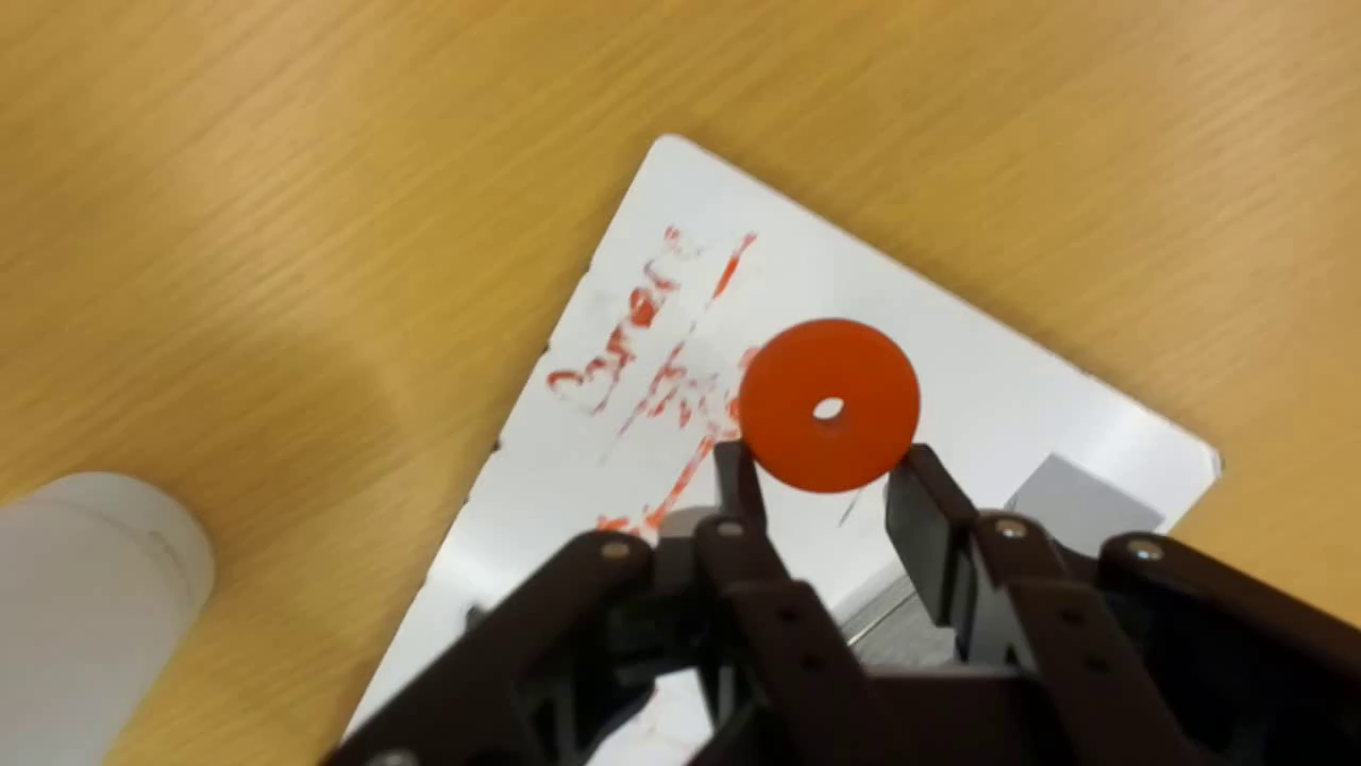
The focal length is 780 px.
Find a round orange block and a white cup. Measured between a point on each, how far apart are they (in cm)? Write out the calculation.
Round orange block: at (834, 360), depth ≈ 16.0 cm
White cup: at (106, 551), depth ≈ 21.6 cm
Offset across the image ≈ 19.7 cm
Depth offset = 21.6 - 16.0 = 5.6 cm
Distance = √(offset across the image² + depth offset²) = √(19.7² + 5.6²) = 20.5 cm
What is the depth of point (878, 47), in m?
0.20
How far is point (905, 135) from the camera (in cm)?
21.1
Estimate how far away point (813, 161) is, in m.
0.21
